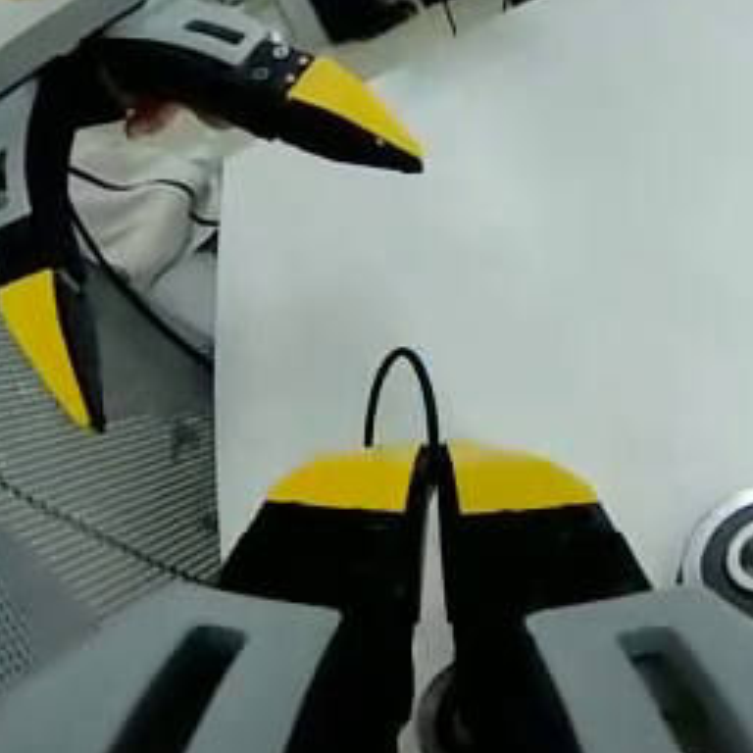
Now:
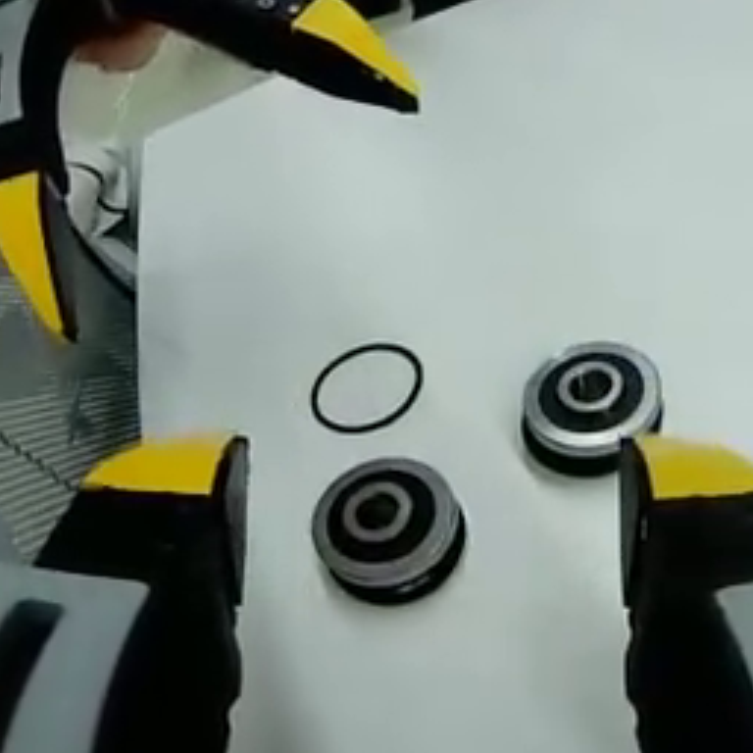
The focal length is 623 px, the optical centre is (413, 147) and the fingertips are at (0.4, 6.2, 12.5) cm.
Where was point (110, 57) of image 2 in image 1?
[132, 121]
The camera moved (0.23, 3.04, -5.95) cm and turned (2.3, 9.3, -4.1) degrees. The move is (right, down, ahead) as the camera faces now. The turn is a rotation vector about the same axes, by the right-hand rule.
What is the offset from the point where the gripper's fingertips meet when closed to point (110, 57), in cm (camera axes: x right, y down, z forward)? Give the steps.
In image 1: (132, 121)
Lens distortion: too large to triangulate
Depth by eye ≈ 23.6 cm
Right of the camera ≈ -12.6 cm
Down from the camera ≈ -3.7 cm
Offset = (right, down, depth) − fingertips = (-12.6, -3.7, 23.6) − (0.4, 6.2, 12.5) = (-13.0, -9.9, 11.1) cm
Between the fingers? no
